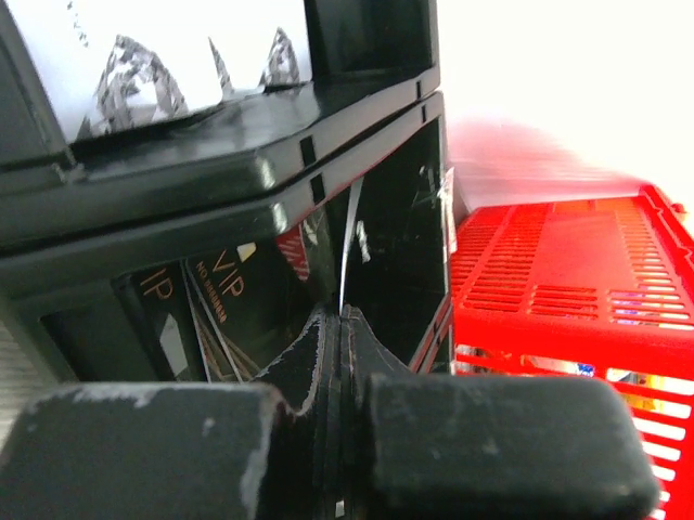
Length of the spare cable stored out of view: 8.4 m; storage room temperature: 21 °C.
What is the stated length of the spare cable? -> The stated length of the spare cable is 8.4 m.
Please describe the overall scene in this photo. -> A dark gripper reaches toward a glossy black holder with compartments, in which dark cards with gold lettering are standing. A picture of clear, faceted crystal shapes on a white background appears above them. A red slotted plastic container holding colorful items stands to the right against a pale background.
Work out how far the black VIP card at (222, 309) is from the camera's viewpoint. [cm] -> 15.7 centimeters
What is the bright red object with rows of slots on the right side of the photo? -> It is a red plastic basket.
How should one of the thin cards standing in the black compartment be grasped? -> Pinch it gently by its edges.
